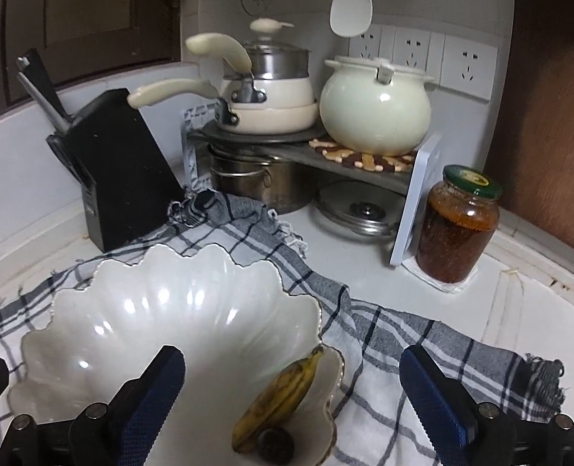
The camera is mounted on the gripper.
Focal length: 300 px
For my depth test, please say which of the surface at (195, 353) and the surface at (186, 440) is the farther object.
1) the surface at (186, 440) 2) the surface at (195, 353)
2)
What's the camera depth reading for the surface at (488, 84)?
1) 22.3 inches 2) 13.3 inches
2)
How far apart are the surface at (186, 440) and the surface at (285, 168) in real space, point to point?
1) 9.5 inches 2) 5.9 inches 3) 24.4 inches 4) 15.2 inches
4)
